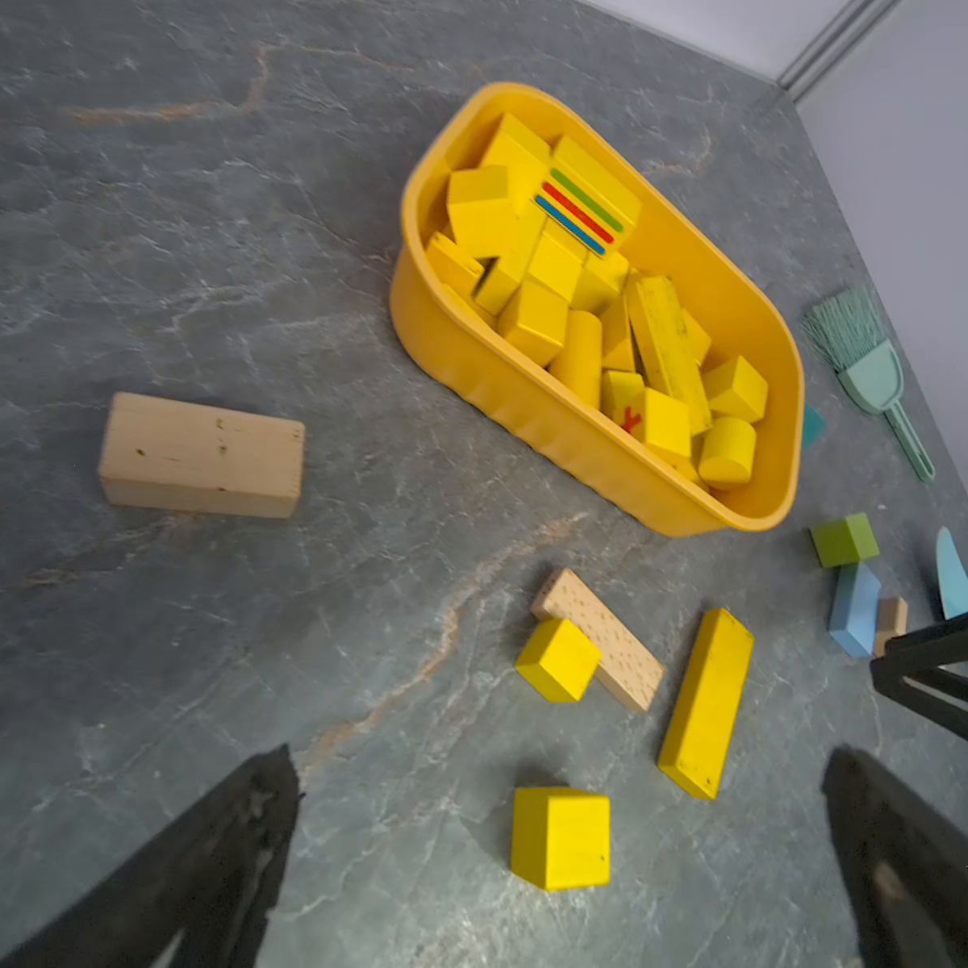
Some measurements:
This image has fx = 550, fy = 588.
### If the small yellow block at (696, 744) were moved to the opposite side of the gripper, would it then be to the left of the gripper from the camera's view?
Yes.

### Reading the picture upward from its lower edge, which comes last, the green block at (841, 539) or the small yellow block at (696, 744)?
The green block.

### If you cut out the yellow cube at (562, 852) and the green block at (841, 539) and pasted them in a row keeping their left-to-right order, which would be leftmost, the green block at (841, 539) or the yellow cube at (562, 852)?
The yellow cube.

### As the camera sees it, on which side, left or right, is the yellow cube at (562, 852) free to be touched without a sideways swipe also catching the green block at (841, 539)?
Left.

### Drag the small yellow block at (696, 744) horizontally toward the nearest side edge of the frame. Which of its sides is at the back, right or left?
Left.

